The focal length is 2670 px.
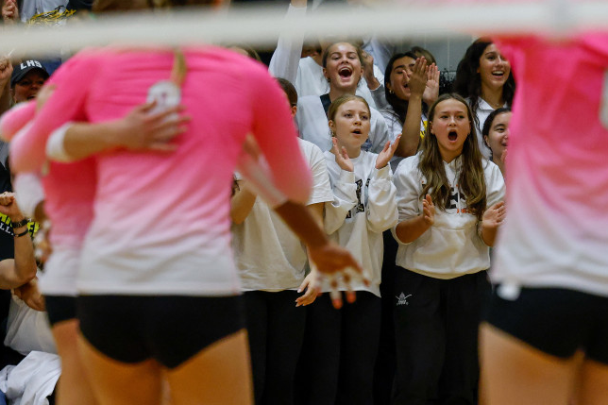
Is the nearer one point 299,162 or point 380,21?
point 380,21

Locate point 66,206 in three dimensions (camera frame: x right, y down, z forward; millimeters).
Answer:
(-618, 10, 6965)

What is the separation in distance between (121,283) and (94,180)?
101cm

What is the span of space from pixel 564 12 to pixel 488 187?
931 cm

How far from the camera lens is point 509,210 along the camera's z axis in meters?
5.81

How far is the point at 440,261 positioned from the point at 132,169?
8290 mm

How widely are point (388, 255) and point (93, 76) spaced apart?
28.5 feet

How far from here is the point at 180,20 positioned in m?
6.06

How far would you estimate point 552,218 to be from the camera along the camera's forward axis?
5572 millimetres

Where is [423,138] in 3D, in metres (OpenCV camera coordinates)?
(0.65, -0.35, 14.59)

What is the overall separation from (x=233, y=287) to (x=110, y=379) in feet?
1.18

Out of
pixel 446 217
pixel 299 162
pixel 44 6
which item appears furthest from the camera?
pixel 44 6

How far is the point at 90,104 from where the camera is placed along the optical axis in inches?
249

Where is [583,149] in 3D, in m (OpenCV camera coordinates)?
(0.58, -0.11, 5.58)

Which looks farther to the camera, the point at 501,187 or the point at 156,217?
the point at 501,187

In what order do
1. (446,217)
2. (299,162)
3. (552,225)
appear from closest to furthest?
(552,225) < (299,162) < (446,217)

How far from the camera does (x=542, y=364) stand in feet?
18.1

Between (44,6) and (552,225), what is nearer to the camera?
(552,225)

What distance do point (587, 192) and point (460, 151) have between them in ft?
29.4

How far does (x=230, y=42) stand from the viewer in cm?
604

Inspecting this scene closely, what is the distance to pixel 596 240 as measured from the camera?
552 centimetres

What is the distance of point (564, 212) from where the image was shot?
556 cm

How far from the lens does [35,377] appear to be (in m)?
13.8
